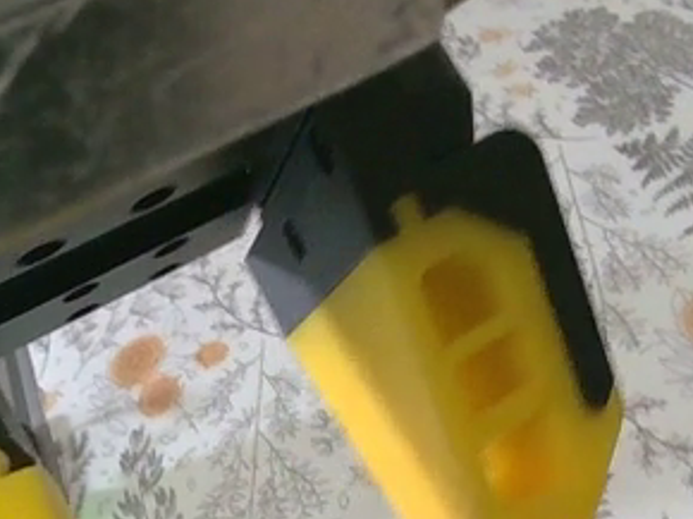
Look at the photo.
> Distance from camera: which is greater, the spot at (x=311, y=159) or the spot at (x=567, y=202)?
the spot at (x=567, y=202)
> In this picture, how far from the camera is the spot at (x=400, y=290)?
11.5 cm
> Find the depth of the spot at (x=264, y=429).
48.9 cm
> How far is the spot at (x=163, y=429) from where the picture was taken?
51.8 cm
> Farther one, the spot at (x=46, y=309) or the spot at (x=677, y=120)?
the spot at (x=677, y=120)
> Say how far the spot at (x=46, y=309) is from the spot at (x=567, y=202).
42.0 cm
